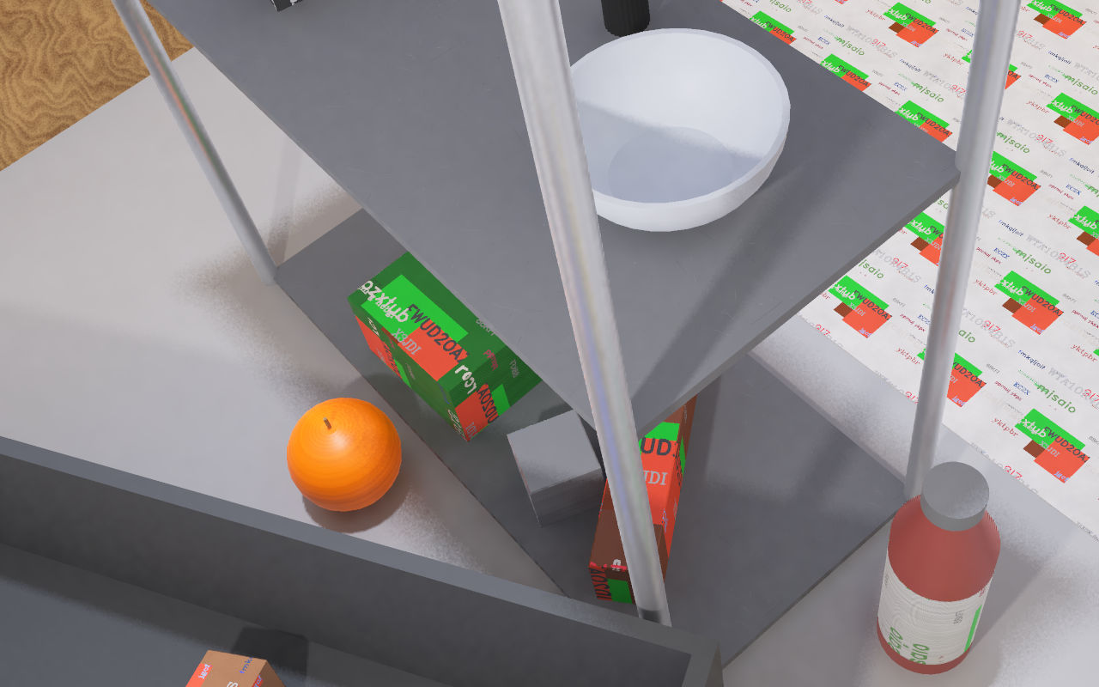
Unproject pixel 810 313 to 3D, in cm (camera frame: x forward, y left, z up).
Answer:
(200.6, -40.4, 4.7)

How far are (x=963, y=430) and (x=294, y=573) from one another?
4.503 ft

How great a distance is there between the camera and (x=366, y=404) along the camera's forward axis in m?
0.821

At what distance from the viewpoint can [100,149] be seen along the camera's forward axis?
1075 millimetres

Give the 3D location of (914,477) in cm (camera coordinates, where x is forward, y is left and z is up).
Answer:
(75.5, -21.3, -7.8)

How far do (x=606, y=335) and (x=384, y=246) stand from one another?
0.559 metres

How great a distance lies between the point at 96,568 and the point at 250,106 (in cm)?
42.3

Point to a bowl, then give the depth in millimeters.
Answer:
(678, 126), 576 millimeters

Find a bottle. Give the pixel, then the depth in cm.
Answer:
(938, 570), 62.8 cm

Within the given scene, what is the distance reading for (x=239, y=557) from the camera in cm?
70.0

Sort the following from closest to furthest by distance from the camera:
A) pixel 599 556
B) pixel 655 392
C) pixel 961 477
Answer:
pixel 655 392, pixel 961 477, pixel 599 556

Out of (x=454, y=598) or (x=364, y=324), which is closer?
(x=454, y=598)

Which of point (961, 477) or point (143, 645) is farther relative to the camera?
point (143, 645)

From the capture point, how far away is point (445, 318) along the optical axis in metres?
0.833

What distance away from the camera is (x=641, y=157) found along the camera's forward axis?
56.9 centimetres

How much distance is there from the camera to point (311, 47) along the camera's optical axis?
65.0 cm

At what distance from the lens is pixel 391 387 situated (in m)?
0.886

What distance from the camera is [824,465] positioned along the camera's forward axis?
803mm

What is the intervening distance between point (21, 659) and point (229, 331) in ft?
0.865
